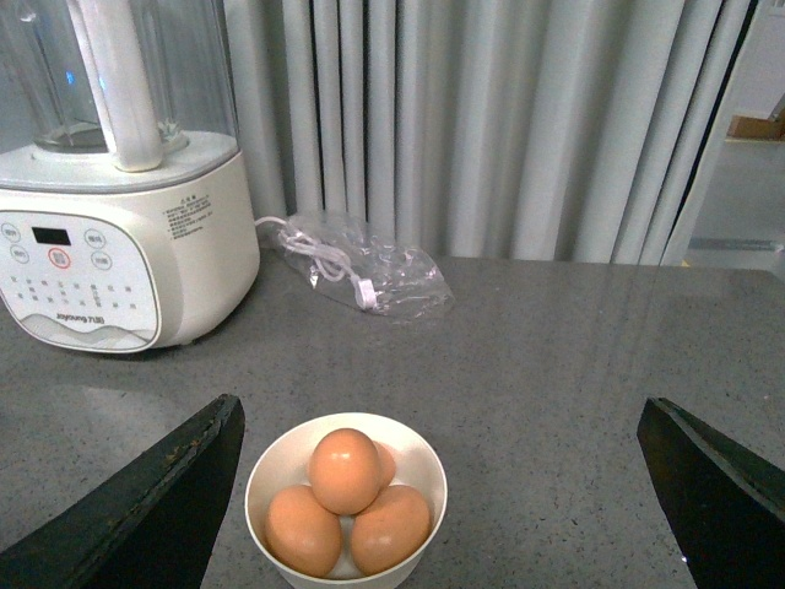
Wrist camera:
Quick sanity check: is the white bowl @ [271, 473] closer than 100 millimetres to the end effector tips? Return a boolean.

false

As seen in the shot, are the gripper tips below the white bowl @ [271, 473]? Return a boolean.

false

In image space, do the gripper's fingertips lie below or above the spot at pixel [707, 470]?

above

